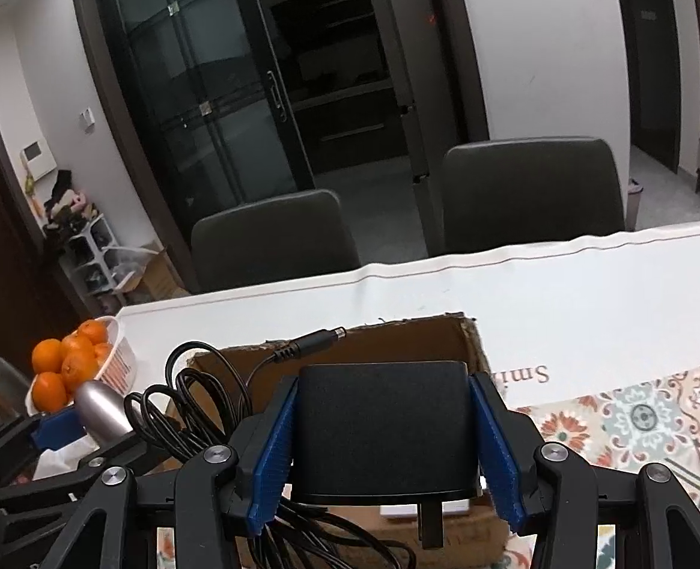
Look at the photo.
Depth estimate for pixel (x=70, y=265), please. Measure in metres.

1.570 m

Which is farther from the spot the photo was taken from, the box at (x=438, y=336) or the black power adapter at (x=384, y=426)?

the box

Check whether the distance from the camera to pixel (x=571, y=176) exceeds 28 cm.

yes

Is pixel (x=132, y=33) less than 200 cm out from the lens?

yes

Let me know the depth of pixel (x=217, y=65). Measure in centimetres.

125.4 cm

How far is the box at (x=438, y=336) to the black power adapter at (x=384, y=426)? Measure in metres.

0.172 m

